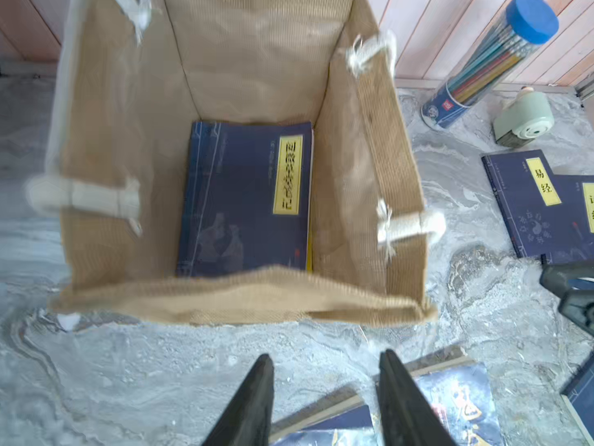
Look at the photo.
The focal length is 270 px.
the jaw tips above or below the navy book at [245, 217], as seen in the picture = Below.
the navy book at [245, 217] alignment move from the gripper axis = 9.5 cm left and 6.8 cm down.
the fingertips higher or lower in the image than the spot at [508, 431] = Higher.
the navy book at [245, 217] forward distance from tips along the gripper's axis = 22.0 cm.
